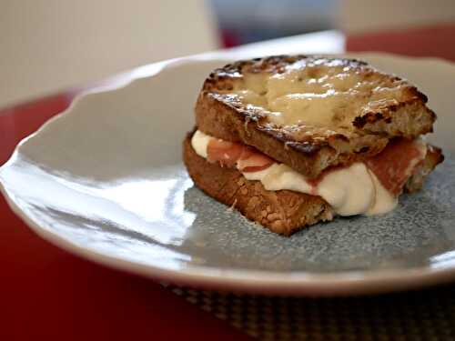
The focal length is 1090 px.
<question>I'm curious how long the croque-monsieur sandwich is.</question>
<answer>11.4cm.</answer>
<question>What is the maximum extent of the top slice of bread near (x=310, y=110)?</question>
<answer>10.8cm.</answer>
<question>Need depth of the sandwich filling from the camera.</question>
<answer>47.7cm.</answer>
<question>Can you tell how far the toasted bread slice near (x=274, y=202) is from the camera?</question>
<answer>47.8cm.</answer>
